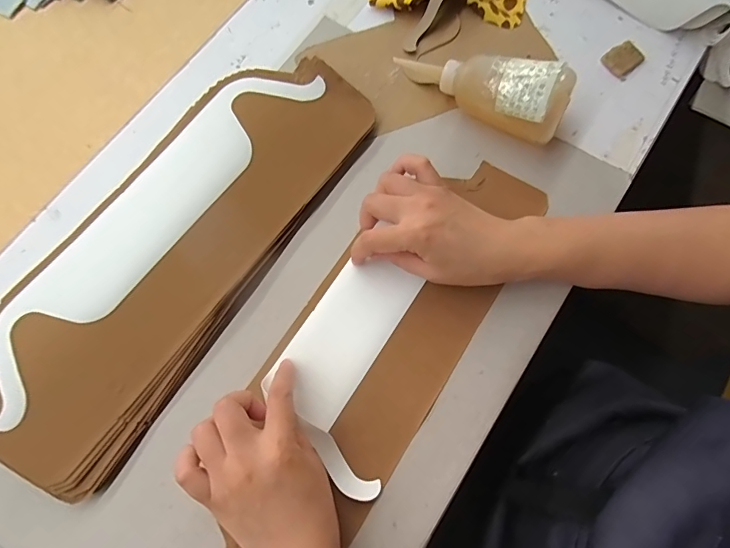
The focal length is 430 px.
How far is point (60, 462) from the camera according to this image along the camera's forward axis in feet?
1.117

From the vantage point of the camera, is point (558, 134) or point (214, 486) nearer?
point (214, 486)

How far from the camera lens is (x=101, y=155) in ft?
1.474

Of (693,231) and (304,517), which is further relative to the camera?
(693,231)

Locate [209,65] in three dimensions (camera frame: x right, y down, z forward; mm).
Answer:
(-164, -222, 469)

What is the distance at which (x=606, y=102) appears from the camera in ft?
1.389

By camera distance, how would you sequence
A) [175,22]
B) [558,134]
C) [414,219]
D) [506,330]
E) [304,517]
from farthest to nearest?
[175,22] → [558,134] → [506,330] → [414,219] → [304,517]

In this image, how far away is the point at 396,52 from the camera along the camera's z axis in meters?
0.448

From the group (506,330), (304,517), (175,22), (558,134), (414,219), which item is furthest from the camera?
(175,22)

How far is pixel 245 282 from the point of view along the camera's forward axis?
0.386 m

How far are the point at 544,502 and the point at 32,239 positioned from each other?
530 mm

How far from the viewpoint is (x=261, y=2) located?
48.7 centimetres

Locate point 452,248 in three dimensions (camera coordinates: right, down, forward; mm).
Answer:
(68, -20, 326)

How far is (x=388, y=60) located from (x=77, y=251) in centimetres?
34.1

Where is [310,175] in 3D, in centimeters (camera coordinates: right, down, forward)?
(-5.0, -9.3, 41.2)

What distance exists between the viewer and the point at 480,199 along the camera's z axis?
0.398 m

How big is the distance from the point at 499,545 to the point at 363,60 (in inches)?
19.60

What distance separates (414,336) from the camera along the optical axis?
0.362 meters

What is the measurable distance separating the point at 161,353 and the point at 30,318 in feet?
0.330

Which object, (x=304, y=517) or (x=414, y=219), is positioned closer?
(x=304, y=517)

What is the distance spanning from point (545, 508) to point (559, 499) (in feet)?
0.054

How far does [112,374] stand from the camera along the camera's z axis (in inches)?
13.90

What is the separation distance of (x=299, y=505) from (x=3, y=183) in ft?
1.379
